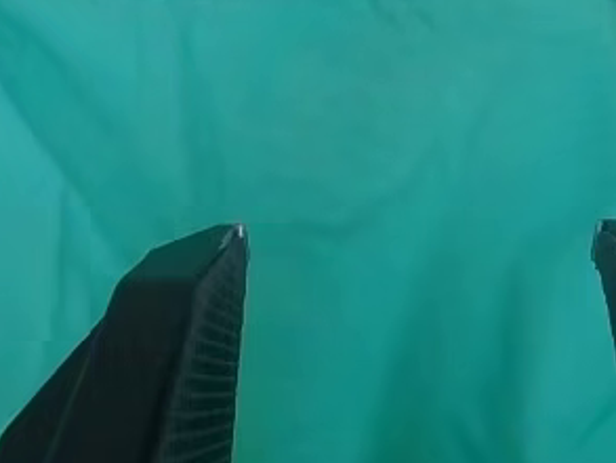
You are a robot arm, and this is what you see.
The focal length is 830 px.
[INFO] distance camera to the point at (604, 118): 170mm
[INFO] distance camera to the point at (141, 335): 76mm
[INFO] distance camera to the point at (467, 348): 148mm
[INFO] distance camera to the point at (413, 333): 149mm
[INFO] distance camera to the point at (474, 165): 162mm
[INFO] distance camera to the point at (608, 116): 171mm
